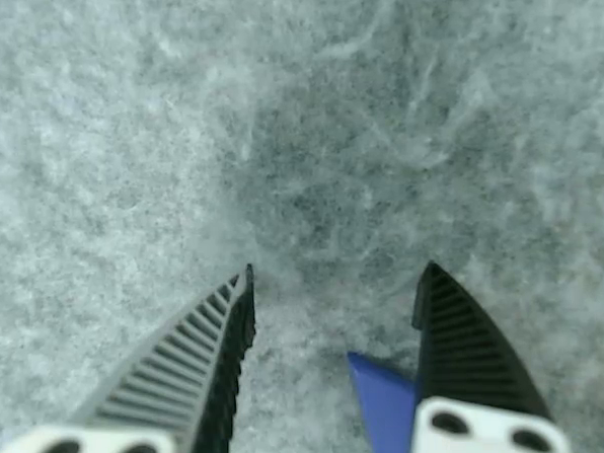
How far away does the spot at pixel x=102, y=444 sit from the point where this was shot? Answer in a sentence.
From where the picture was taken, the spot at pixel x=102, y=444 is about 0.069 metres away.

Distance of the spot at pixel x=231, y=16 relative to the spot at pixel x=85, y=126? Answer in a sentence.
The vector from the spot at pixel x=85, y=126 to the spot at pixel x=231, y=16 has a length of 0.047 metres.

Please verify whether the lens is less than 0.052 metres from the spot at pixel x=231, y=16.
No.

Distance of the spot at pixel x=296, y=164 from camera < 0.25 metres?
Yes.

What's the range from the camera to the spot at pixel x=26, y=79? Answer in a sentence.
Relative to the camera, the spot at pixel x=26, y=79 sits at a depth of 0.117 metres.

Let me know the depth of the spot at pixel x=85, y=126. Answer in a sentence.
The spot at pixel x=85, y=126 is at a depth of 0.120 metres.

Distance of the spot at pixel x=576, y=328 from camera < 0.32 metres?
Yes.

